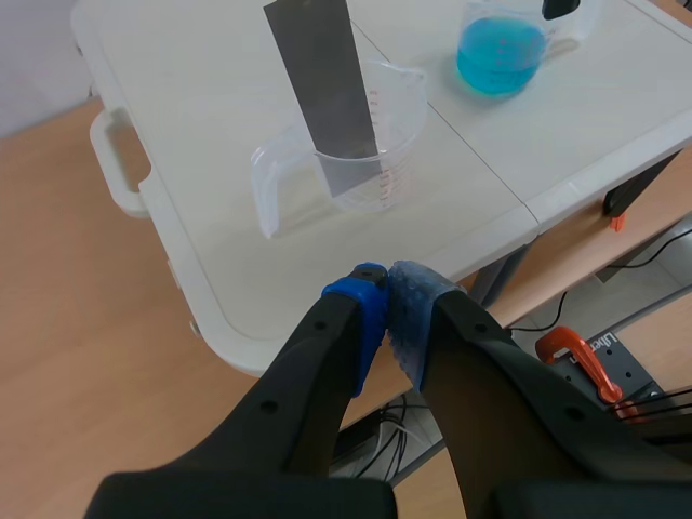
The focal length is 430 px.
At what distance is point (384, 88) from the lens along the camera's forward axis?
31.6 centimetres

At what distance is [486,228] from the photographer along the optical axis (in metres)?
0.341

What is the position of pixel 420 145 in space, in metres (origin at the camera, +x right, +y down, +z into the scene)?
(0.063, -0.110, 0.380)

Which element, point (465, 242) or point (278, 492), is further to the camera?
point (465, 242)

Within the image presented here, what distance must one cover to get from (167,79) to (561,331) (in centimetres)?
52.0

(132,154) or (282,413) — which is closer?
(282,413)

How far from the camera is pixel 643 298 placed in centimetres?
122.0

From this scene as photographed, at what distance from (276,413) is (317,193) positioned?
1.029ft

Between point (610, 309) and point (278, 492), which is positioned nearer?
point (278, 492)

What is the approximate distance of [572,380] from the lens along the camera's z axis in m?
0.471

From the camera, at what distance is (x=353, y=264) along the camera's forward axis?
337 mm

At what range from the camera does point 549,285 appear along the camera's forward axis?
1.786 ft

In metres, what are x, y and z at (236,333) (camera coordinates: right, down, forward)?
(-0.084, 0.048, 0.313)

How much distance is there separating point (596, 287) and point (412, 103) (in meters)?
1.172

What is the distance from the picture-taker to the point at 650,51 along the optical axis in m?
0.407

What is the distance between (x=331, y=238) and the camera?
0.348 meters

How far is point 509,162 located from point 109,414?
1.732 feet
